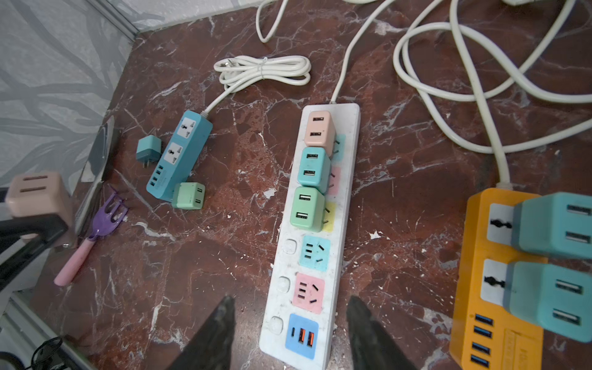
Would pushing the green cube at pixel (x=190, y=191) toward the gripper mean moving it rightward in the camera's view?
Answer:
Yes.
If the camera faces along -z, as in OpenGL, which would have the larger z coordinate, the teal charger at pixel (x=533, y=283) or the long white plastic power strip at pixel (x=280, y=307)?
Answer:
The teal charger.
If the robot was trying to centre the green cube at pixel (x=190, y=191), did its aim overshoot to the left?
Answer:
No.
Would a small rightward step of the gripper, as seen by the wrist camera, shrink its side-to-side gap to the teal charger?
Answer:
Yes.
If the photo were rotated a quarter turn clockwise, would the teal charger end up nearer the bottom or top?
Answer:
Bottom.
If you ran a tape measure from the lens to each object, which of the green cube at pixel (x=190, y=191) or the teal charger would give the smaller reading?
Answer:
The teal charger.
